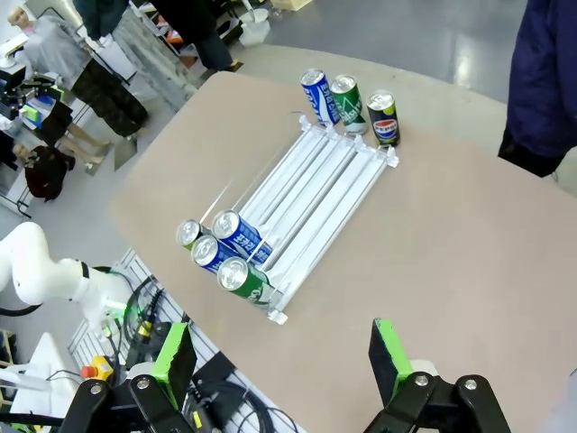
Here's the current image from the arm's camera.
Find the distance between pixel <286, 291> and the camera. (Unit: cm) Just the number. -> 57.5
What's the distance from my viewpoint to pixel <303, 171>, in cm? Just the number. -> 67.7
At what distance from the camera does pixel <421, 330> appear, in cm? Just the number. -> 46.9
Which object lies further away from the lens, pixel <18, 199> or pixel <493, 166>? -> pixel <18, 199>
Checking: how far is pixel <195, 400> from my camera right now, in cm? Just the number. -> 66.9
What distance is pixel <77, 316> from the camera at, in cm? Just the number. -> 197.5
